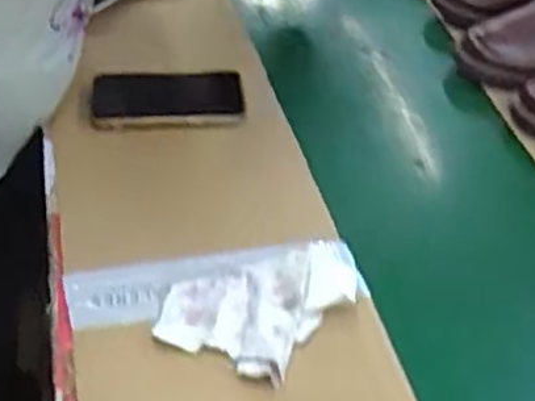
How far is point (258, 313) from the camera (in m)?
0.636
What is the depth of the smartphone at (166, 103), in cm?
86.1
